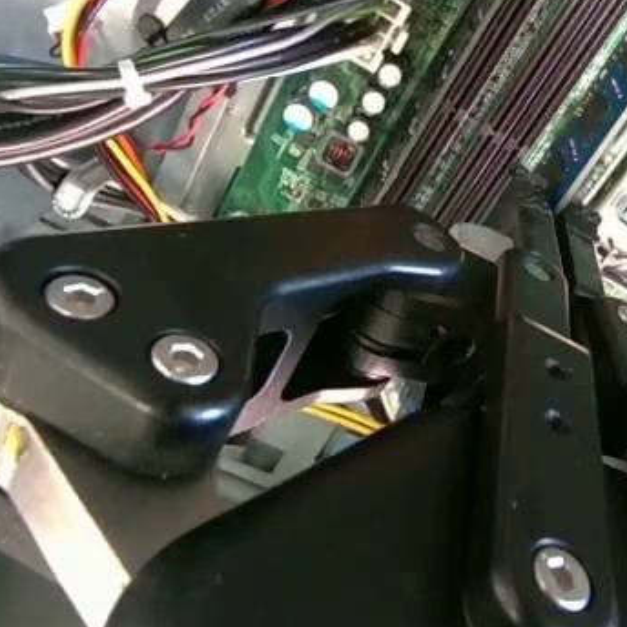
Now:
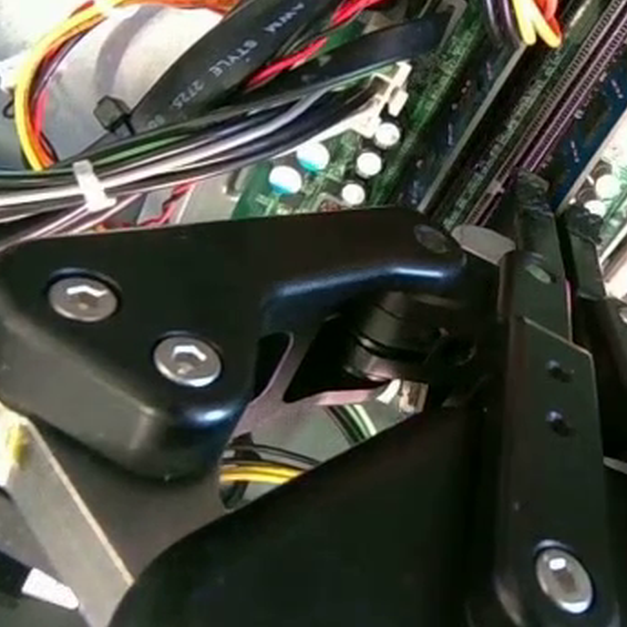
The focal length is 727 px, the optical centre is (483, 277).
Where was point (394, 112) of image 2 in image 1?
[396, 51]
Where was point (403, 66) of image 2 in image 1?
[404, 7]
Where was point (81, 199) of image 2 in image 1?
[123, 92]
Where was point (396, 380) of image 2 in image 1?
on the gripper
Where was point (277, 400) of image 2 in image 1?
on the gripper
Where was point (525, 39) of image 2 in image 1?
out of view
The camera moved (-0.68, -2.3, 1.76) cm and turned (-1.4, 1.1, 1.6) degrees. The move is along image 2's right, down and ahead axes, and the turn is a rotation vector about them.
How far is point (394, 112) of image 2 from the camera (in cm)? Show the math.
Same point in image 1: (396, 51)
Lens distortion: small
Corrected for the turn = (396, 51) rotated by (1.4, -1.1, -1.6) degrees = (374, 34)
Parallax in y = 34 − 112 = -78 px
Pixels from centre = 34 − 277 = -243 px
Depth = (focal length × move down − pixels from centre × move ahead) / parallax = (727 × (-2.3) − (-243) × 1.76) / (-78) = (-1672.1 − (-427.68)) / (-78) = -1244.42 / (-78) = 16.0 cm
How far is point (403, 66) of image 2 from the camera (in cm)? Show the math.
Same point in image 1: (404, 7)
Lens distortion: small
Corrected for the turn = (404, 7) rotated by (1.4, -1.1, -1.6) degrees = (381, -12)
Parallax in y = -12 − 66 = -78 px
Pixels from centre = -12 − 277 = -289 px
Depth = (focal length × move down − pixels from centre × move ahead) / parallax = (727 × (-2.3) − (-289) × 1.76) / (-78) = (-1672.1 − (-508.64)) / (-78) = -1163.46 / (-78) = 14.9 cm
